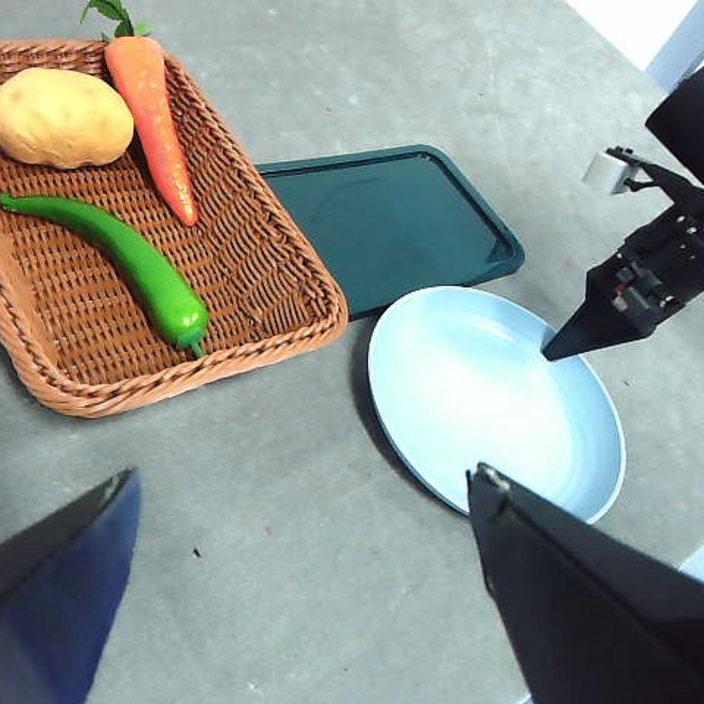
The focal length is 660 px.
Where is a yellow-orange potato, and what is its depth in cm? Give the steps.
Position in the image: (59, 119)
Endpoints: (55, 167), (65, 70)
Apparent span = √((65 − 55)² + (167 − 70)²) = 98 px
True span ≈ 6.2 cm
Distance from the camera = focal length × true span ÷ apparent span = 660 × 6.2 ÷ 98 = 41.8 cm
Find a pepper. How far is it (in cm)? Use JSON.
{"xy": [122, 260], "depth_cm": 40.9}
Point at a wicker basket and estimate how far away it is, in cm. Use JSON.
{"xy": [269, 314], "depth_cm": 43.9}
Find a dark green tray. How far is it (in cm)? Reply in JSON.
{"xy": [392, 220], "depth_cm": 57.1}
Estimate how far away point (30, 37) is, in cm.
55.4
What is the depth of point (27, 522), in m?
0.34
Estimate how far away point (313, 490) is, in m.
0.40
